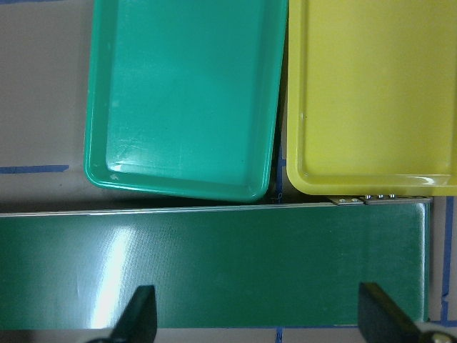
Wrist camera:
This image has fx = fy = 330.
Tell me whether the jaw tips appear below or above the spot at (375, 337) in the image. above
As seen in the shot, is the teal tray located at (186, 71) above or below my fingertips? above
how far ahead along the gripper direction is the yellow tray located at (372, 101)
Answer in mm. 306 mm
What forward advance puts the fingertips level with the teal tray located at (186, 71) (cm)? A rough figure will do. 32 cm
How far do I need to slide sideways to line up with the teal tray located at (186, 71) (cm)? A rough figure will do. 7 cm left
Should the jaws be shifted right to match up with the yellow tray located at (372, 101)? yep
